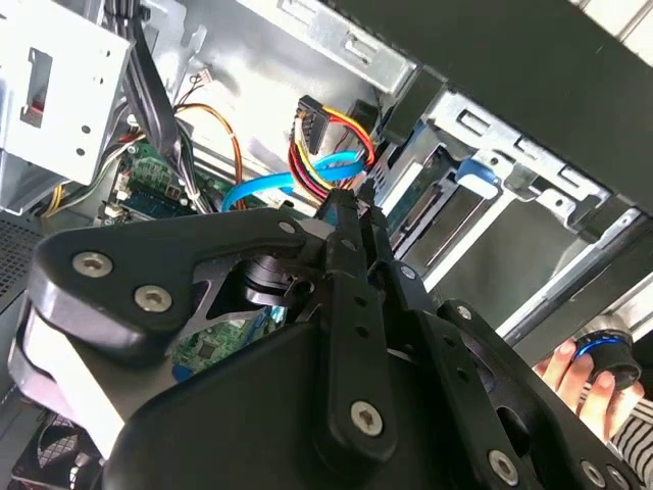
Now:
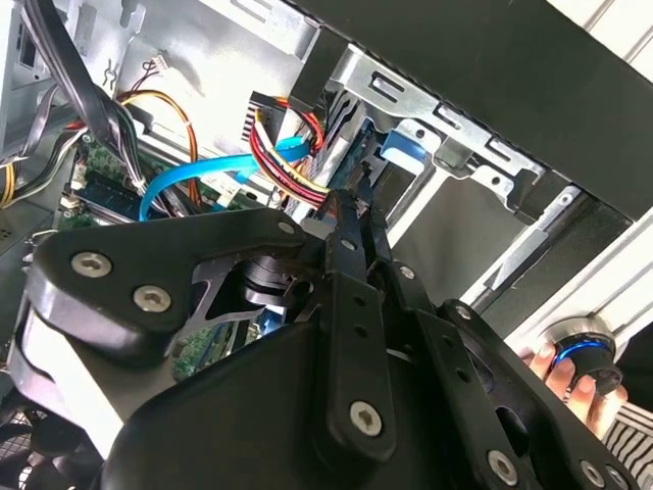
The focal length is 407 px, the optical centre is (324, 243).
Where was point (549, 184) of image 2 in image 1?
[612, 207]
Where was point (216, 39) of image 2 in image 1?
[263, 51]
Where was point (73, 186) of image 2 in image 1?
[119, 196]
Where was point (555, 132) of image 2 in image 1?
[626, 163]
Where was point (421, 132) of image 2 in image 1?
[495, 159]
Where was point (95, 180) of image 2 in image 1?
[138, 189]
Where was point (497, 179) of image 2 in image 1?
[560, 201]
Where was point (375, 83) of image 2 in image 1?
[464, 119]
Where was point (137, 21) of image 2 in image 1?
[197, 41]
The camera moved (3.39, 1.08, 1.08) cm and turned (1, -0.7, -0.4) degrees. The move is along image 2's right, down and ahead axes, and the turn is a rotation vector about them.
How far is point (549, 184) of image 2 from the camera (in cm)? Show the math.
In image 1: (612, 207)
Lens distortion: small
With the camera's turn undone = (612, 207) rotated by (-1, 0.7, 0.4) degrees = (619, 216)
Shift in x = 619 - 549 = 70 px
Pixels from centre = 619 - 324 = 295 px
Depth = (focal length * move right - pixels from centre * move ahead) / shift = (407 * 3.39 - 295 * 1.08) / 70 = (1379.73 - 318.6) / 70 = 1061.13 / 70 = 15.2 cm
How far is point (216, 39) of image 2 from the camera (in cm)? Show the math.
In image 1: (263, 51)
Lens distortion: small
With the camera's turn undone = (263, 51) rotated by (-1, 0.7, 0.4) degrees = (270, 60)
Shift in x = 270 - 216 = 54 px
Pixels from centre = 270 - 324 = -54 px
Depth = (focal length * move right - pixels from centre * move ahead) / shift = (407 * 3.39 - (-54) * 1.08) / 54 = (1379.73 - (-58.32)) / 54 = 1438.05 / 54 = 26.6 cm
